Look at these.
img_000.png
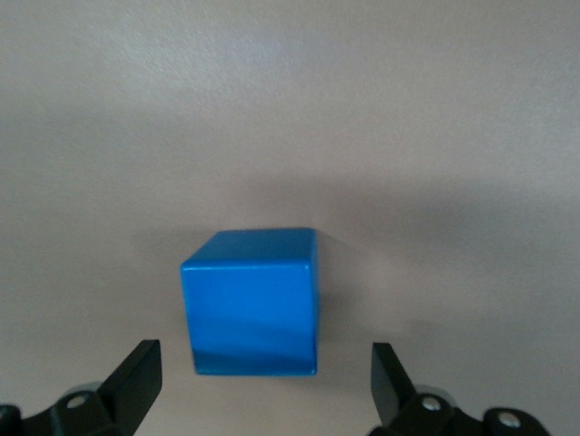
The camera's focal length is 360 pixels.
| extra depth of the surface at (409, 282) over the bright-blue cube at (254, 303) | 0.042 m |
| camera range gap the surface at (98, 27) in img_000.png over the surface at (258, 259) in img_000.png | 0.028 m |
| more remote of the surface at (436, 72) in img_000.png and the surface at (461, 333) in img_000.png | the surface at (461, 333) in img_000.png |
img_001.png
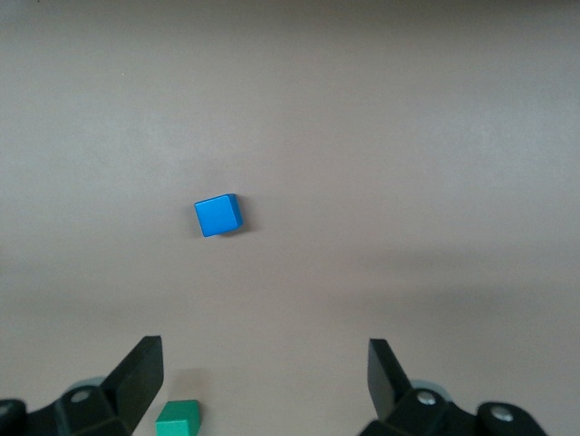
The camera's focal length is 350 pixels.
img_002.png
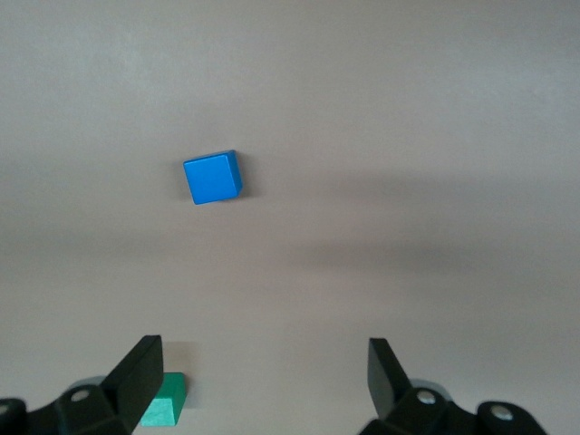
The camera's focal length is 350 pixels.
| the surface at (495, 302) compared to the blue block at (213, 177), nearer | the blue block at (213, 177) |
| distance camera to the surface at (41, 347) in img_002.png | 0.493 m |
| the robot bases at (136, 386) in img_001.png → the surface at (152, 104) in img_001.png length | 0.471 m |
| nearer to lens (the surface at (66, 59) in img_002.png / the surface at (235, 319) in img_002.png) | the surface at (66, 59) in img_002.png |
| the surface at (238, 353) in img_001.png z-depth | 0.548 m |
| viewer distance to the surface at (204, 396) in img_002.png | 0.524 m |
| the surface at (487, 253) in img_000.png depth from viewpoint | 0.170 m |
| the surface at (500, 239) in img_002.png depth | 0.457 m |
